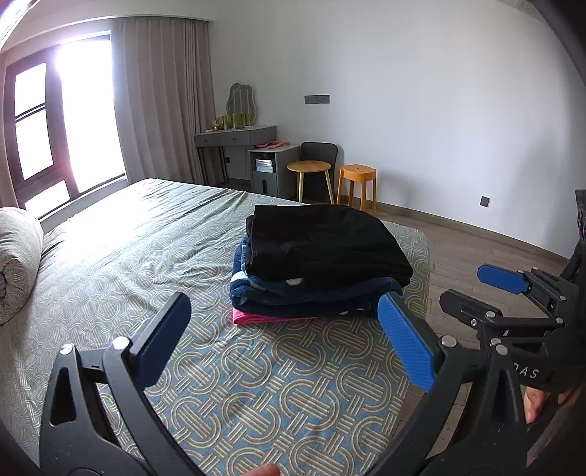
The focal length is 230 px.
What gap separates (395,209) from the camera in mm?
1966

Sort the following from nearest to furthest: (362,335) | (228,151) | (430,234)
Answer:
(362,335) < (430,234) < (228,151)

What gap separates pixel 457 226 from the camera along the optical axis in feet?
5.349

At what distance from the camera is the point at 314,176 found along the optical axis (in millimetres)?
2212

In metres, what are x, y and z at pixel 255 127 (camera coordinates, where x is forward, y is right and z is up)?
(2.232, -0.312, 1.171)

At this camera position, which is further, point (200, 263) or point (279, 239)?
point (200, 263)

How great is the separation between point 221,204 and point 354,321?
0.637 m

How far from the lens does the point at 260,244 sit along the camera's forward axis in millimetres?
329

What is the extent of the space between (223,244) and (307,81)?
2.052 metres

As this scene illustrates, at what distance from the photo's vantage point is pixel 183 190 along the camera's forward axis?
99.4 centimetres

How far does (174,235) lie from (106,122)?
2.152 metres

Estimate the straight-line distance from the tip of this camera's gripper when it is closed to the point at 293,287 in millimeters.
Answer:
181

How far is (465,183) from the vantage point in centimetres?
145.6

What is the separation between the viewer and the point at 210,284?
442mm

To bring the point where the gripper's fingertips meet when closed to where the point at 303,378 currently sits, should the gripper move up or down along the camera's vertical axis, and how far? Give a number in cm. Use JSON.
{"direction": "down", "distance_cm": 15.4}

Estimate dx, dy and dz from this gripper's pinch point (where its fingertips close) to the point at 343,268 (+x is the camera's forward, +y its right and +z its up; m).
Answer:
(0.173, 0.083, -0.010)

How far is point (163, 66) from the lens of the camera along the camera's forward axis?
68.94 inches

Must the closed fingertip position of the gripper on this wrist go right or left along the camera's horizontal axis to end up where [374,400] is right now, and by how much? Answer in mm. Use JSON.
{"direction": "right", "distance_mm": 112}

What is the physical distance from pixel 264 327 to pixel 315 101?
2186 millimetres

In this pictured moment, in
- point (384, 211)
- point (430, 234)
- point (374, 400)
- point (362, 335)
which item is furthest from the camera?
point (384, 211)

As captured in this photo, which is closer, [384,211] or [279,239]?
[279,239]

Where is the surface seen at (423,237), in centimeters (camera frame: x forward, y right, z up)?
(47.7, 34.3, -0.4)

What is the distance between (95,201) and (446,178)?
328.1 centimetres

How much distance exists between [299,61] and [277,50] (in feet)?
1.033

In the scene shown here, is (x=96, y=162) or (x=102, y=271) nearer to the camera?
(x=102, y=271)

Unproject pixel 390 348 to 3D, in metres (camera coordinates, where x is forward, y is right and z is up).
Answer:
(0.264, 0.151, -0.160)

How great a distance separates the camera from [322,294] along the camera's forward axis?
0.311 metres
